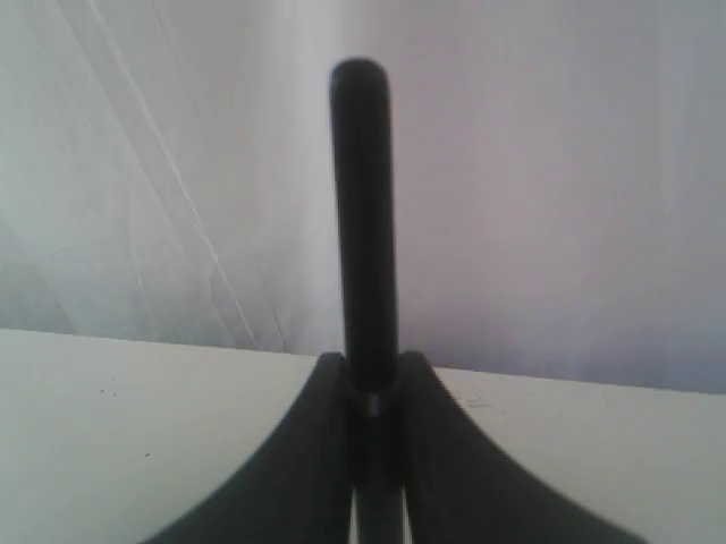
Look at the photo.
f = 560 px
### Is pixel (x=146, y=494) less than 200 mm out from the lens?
No

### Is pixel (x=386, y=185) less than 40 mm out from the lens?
No

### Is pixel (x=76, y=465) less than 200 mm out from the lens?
No

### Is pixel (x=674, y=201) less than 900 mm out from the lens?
Yes

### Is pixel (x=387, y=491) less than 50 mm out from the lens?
No

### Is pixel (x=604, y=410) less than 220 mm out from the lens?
No

